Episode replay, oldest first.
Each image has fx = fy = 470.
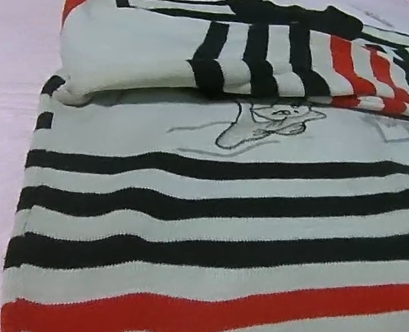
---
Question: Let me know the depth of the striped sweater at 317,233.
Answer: 0.224 meters

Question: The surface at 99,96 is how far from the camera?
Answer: 0.299 meters

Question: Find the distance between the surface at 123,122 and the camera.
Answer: 0.279 meters

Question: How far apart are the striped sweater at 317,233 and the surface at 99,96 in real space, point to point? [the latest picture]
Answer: 0.164 meters

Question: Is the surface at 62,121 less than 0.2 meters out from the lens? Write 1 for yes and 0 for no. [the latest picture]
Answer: 0

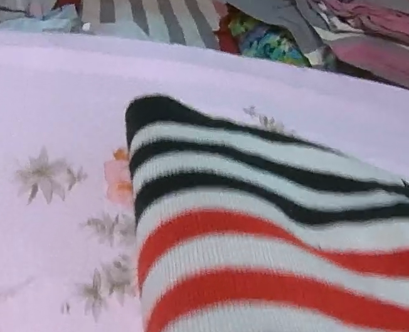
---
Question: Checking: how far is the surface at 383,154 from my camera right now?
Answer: 0.407 meters

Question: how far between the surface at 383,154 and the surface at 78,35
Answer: 0.317 meters

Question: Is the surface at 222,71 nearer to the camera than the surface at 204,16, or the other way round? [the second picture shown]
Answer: the surface at 222,71

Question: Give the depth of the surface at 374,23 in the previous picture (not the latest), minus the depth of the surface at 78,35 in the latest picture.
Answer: 0.105 meters

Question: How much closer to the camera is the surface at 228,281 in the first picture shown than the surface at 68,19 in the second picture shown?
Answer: 0.930 meters

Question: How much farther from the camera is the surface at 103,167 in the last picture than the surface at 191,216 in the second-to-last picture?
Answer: 0.072 meters

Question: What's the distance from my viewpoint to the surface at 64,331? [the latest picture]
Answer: 0.195 meters

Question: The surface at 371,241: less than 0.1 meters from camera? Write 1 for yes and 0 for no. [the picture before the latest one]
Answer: 0

